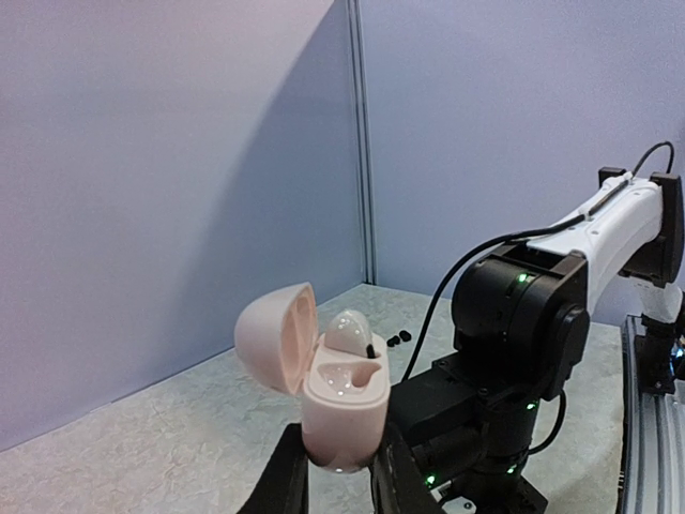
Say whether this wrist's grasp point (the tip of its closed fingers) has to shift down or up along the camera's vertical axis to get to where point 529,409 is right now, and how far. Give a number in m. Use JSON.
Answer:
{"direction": "down", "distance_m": 0.049}

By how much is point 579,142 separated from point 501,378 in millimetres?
702

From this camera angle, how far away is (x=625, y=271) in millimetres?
323

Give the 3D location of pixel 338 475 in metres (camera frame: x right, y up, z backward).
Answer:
(-0.001, -0.267, -0.378)

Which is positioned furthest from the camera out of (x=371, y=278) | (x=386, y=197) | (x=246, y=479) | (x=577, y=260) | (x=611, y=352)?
(x=371, y=278)

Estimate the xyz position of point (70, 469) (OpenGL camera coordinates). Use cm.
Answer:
(-37.5, -30.3, -34.6)

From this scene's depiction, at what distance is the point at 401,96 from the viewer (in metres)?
0.909

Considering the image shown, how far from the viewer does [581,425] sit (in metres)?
0.388

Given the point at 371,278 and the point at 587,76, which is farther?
the point at 371,278

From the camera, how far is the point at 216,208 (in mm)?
682

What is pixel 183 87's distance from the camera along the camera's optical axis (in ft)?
1.924

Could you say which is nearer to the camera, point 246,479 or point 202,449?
point 246,479

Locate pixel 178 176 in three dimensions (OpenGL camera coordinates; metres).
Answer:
(-0.292, 0.137, -0.607)

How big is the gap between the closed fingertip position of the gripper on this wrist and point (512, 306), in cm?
13.7

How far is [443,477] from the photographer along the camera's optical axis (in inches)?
6.76

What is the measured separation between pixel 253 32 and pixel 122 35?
0.300 meters

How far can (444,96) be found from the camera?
0.833 m

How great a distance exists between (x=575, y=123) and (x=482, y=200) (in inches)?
11.72

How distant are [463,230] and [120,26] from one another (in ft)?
2.883

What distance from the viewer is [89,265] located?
493mm

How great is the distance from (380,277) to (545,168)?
1.893 feet

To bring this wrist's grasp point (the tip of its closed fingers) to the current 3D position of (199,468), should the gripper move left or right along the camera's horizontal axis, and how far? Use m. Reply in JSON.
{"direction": "left", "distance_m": 0.180}

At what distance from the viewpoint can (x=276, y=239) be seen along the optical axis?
2.670 ft

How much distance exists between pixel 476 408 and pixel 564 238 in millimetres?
130

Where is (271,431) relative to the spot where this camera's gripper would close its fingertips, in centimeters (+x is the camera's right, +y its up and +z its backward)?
(-9.6, -20.0, -37.3)

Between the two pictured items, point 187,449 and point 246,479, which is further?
point 187,449

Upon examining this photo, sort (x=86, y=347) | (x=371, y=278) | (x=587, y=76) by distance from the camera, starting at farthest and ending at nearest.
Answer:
1. (x=371, y=278)
2. (x=587, y=76)
3. (x=86, y=347)
